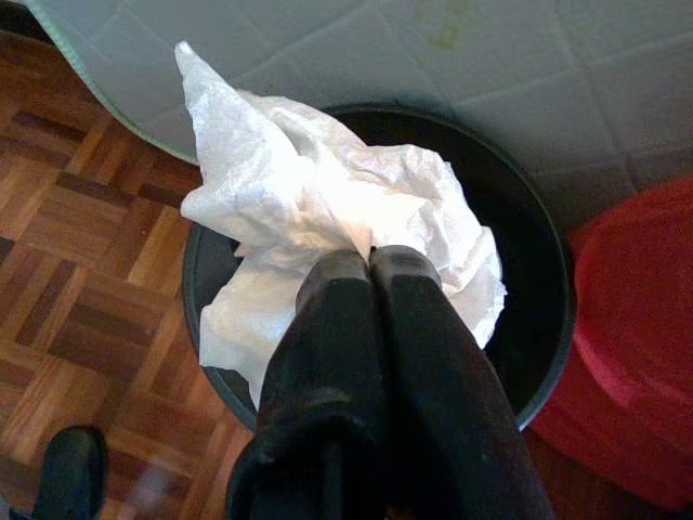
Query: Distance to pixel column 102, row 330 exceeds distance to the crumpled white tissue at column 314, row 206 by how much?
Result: 49.4 cm
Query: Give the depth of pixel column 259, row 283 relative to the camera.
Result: 11.2 cm
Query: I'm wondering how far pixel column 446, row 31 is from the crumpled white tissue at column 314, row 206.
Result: 25.0 cm
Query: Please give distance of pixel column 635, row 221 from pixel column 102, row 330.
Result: 62.1 cm
